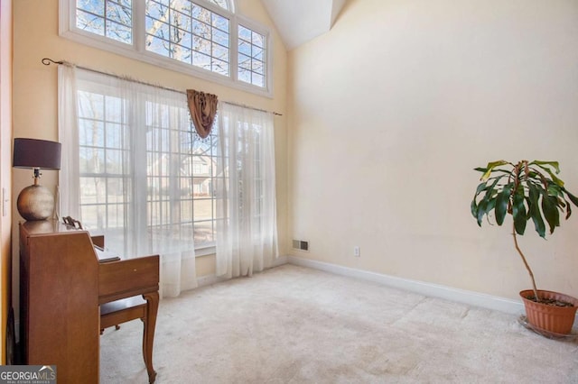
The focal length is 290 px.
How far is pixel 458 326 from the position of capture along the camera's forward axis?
2.59m

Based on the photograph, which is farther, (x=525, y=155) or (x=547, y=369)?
(x=525, y=155)

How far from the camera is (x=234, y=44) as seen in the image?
4023mm

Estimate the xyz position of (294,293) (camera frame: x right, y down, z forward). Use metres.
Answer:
(0.07, 1.19, 3.41)

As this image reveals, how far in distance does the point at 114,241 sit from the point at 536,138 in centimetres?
420

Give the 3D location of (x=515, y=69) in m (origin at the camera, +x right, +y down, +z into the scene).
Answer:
(2.20, -1.19, 2.83)

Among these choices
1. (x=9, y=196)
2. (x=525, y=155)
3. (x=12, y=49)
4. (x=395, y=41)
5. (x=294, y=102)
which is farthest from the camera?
(x=294, y=102)

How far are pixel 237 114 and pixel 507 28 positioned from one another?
311cm

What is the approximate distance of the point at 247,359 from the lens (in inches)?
83.0

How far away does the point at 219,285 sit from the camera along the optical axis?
12.1ft

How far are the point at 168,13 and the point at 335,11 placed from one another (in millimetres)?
2193

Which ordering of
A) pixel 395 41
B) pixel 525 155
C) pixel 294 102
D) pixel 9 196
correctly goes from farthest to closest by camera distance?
1. pixel 294 102
2. pixel 395 41
3. pixel 525 155
4. pixel 9 196

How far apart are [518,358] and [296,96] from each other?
4.07 meters

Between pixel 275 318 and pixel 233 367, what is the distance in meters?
0.78

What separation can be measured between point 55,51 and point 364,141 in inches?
134

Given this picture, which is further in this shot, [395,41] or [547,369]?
[395,41]

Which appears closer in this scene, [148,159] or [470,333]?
[470,333]

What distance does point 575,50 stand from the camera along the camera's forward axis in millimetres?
2557

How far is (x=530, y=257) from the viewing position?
2.77m

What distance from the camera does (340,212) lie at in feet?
13.7

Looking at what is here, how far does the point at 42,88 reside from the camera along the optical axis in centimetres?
253

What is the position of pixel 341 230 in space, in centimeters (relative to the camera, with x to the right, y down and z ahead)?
(76, 55, 415)

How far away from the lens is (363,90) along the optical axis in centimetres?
389
